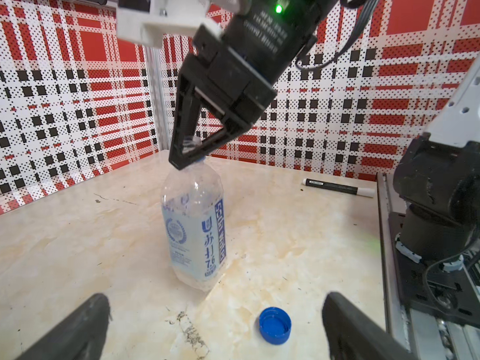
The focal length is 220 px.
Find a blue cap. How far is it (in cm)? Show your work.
Pixel: (274, 325)
Endpoints: (259, 326), (291, 326)
Span in the image = 291 - 259 = 32 px
Physical span ≈ 3.3 cm
Distance = focal length * physical span / span in the image = 220 * 3.3 / 32 = 22.7 cm
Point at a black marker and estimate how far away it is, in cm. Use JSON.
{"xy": [338, 186], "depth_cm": 49.9}
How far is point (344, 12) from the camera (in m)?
0.495
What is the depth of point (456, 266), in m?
0.271
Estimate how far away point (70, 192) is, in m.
0.581
